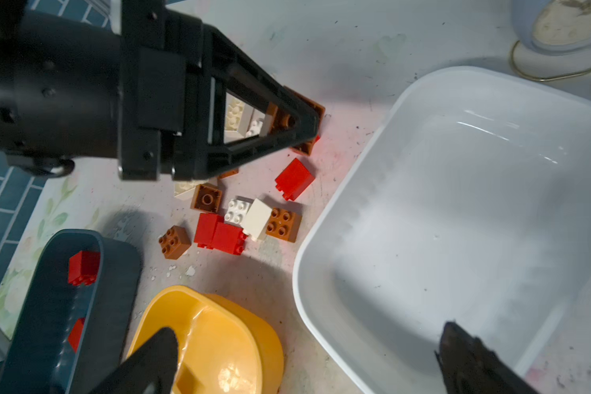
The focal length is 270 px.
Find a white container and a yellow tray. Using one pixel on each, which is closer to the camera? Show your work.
White container: at (467, 226), depth ~ 24.9 cm
Yellow tray: at (229, 373), depth ~ 30.1 cm
Depths: 24.9 < 30.1
Closer: white container
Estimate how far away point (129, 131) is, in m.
0.101
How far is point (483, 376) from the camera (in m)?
0.070
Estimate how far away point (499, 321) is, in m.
0.220
